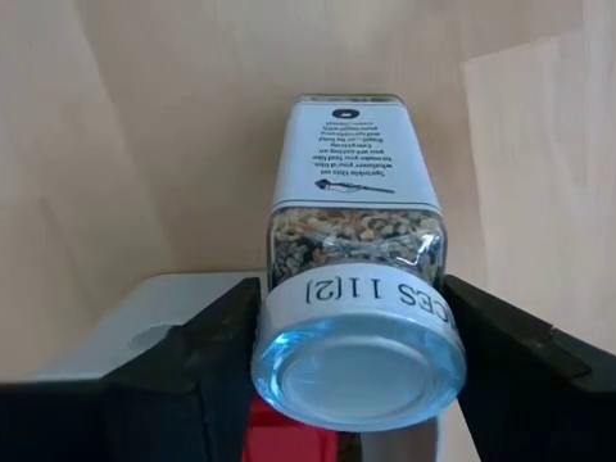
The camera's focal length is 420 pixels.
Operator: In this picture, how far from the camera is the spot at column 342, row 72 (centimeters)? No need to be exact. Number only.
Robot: 17
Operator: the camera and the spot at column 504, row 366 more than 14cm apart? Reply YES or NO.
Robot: NO
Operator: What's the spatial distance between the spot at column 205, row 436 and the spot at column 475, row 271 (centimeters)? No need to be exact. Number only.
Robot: 16
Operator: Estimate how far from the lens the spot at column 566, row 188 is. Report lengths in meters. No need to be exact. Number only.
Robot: 0.18
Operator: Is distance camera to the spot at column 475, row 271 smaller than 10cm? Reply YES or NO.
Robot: NO
